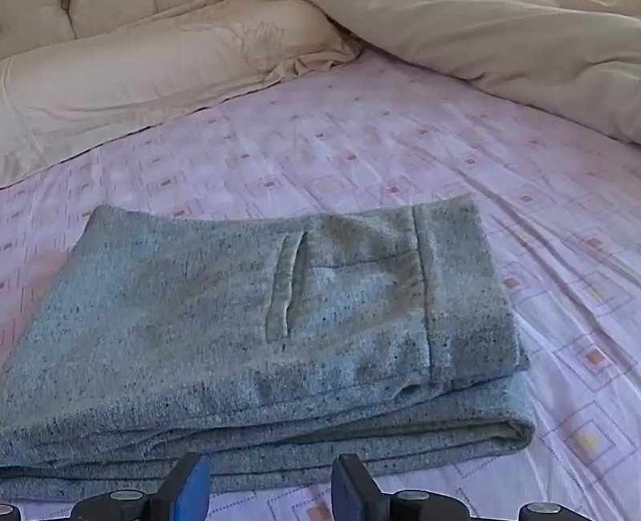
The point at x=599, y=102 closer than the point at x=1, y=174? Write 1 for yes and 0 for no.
1
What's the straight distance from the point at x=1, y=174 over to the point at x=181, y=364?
58.1 cm
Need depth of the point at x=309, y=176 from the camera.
54.2 cm
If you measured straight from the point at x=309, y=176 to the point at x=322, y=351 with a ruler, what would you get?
30.4 cm
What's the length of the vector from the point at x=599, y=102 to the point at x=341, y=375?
47.1 cm
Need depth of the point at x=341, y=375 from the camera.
25.1 cm
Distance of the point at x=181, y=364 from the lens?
28.0 cm
